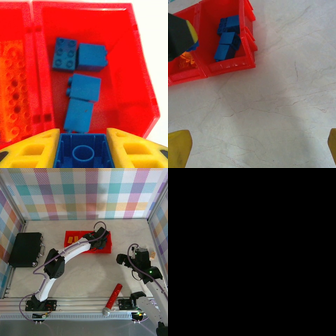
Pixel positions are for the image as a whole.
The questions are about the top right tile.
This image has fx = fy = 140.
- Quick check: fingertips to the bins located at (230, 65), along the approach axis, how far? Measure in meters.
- Approximately 0.216 meters
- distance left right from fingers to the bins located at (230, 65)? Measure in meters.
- 0.059 meters to the left
